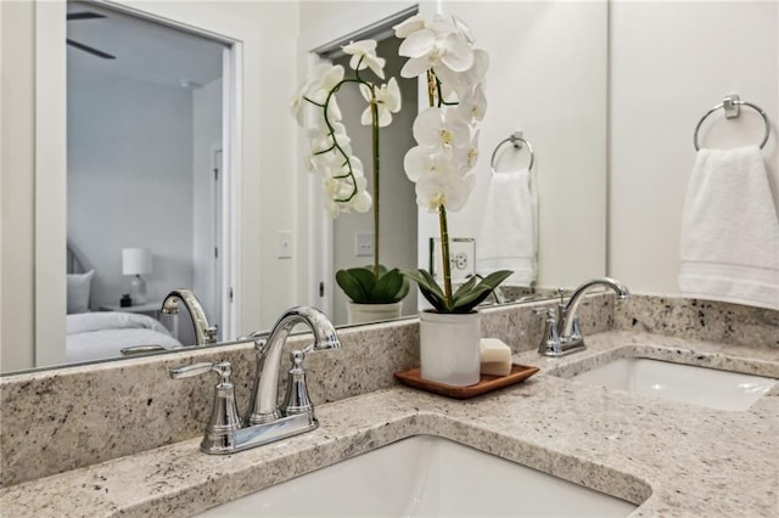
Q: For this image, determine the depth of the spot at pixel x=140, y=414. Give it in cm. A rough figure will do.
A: 93 centimetres
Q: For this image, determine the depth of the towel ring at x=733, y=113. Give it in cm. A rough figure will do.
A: 157 centimetres
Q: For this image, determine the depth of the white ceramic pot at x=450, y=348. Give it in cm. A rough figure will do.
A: 114 centimetres
